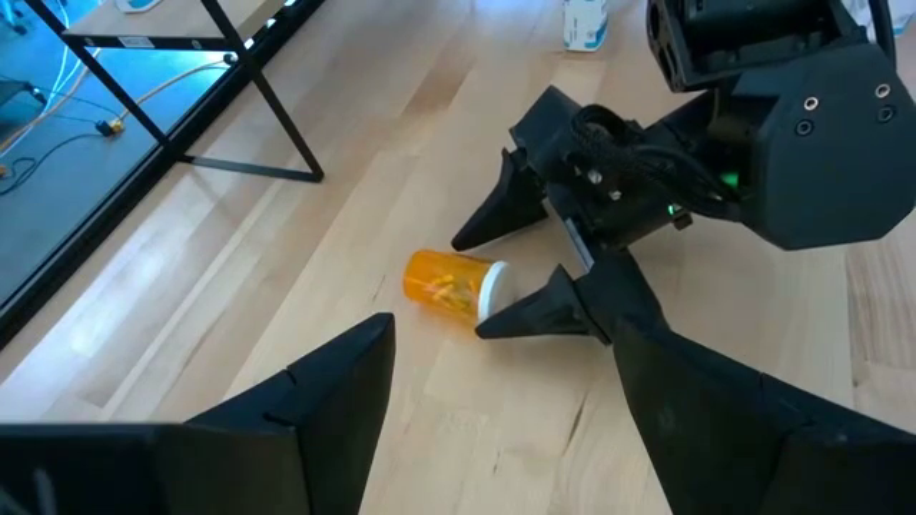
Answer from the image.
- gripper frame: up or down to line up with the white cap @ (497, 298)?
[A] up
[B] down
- B
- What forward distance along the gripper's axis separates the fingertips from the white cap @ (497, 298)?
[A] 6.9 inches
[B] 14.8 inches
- A
